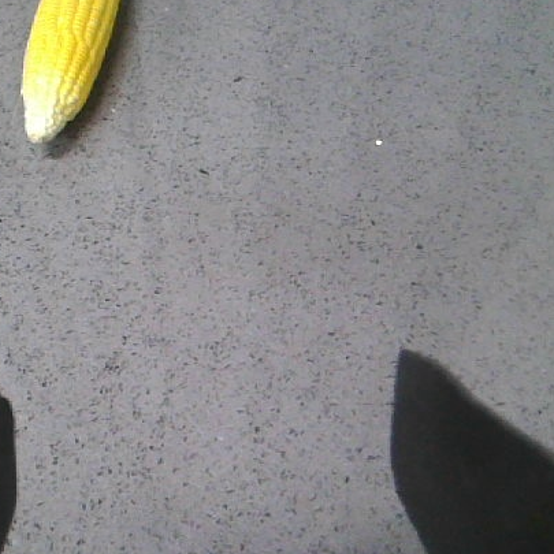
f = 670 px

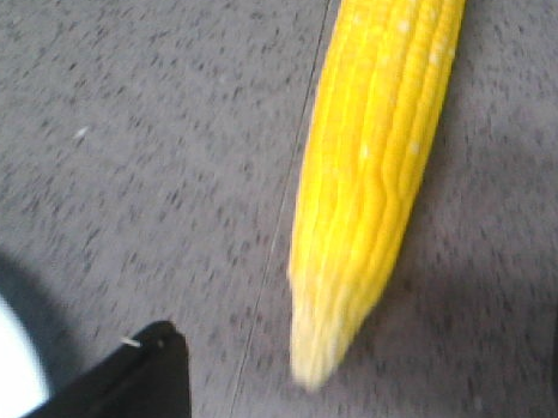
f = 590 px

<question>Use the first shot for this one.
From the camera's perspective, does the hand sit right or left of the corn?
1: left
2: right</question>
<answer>2</answer>
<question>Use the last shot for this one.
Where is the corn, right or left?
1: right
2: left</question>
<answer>1</answer>
